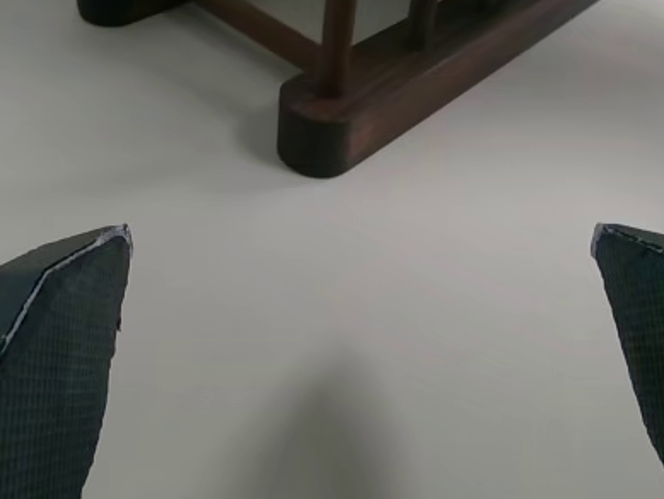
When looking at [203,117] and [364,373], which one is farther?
[203,117]

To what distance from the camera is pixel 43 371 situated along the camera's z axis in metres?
0.071

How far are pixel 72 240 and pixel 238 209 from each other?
84mm

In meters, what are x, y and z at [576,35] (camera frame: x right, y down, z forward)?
(0.094, -0.083, 0.259)

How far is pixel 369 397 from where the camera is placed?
5.51 inches

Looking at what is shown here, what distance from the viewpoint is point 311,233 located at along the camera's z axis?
0.172 meters

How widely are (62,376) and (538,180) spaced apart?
0.504 ft

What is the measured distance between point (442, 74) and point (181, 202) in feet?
0.296

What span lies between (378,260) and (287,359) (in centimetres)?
3.8

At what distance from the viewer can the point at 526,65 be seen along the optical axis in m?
0.239

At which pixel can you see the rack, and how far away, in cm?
[352,93], 18.5 cm

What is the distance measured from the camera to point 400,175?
19.1 cm

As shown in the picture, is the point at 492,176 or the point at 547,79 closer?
the point at 492,176

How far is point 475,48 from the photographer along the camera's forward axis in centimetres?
21.5

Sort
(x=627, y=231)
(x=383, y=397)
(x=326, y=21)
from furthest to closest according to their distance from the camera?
(x=326, y=21) → (x=383, y=397) → (x=627, y=231)

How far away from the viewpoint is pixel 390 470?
13.0cm

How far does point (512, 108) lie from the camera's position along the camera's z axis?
0.721ft

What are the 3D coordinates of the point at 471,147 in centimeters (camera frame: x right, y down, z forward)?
(4.2, -3.1, 20.4)
